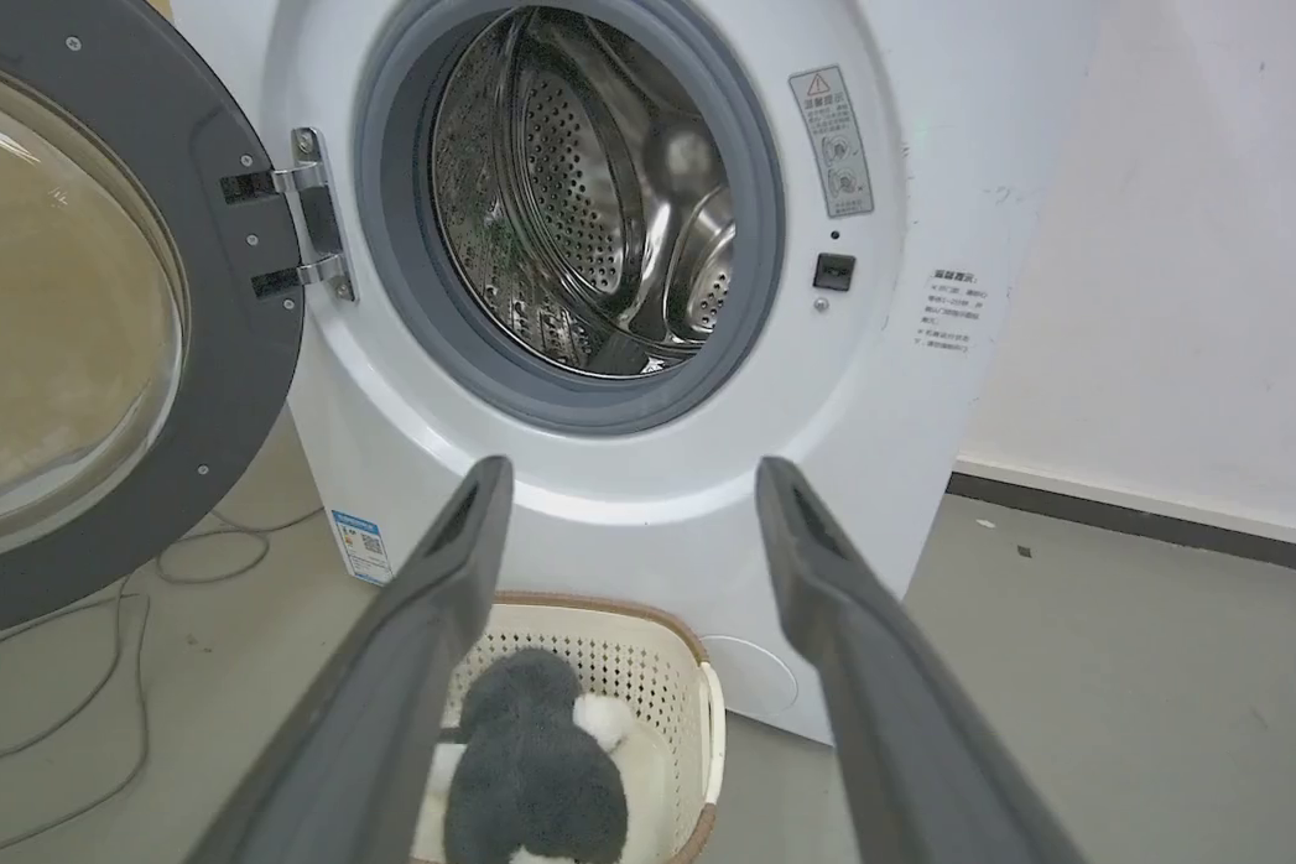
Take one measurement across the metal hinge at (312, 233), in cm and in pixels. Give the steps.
True span ~ 11.1 cm
Endpoints: (292, 142), (323, 283)
Span in pixels = sqrt((323 - 292)**2 + (283 - 142)**2) = 144 px
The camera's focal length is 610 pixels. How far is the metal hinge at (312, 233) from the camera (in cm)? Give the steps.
Distance from the camera = focal length * true span / span in pixels = 610 * 11.1 / 144 = 47.0 cm
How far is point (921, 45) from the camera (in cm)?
28.7
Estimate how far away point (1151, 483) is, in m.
0.821
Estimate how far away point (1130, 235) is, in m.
0.697
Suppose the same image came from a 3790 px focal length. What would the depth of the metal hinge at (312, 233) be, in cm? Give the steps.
Distance from the camera = focal length * true span / span in pixels = 3790 * 11.1 / 144 = 292.1 cm
